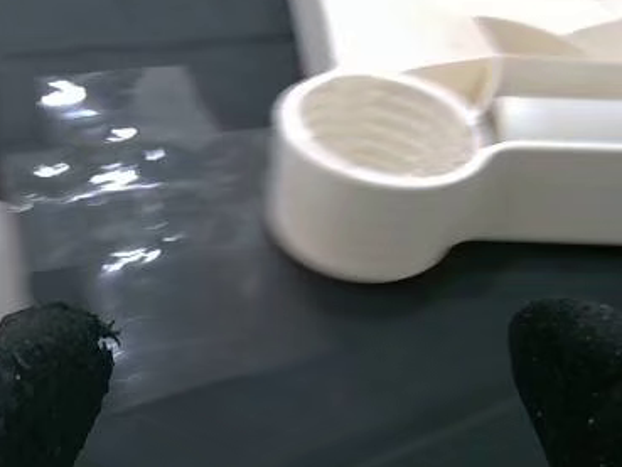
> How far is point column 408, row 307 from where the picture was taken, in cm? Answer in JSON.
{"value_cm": 20.1}
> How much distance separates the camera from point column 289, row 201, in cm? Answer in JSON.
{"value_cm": 20.0}
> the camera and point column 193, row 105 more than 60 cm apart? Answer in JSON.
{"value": false}
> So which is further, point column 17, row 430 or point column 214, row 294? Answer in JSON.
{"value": "point column 214, row 294"}
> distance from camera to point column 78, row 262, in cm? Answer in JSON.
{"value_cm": 19.9}
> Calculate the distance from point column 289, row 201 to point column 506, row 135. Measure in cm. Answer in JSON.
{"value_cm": 7.2}
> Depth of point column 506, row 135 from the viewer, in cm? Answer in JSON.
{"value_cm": 21.9}
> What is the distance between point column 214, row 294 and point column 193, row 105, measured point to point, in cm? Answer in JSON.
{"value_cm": 9.9}
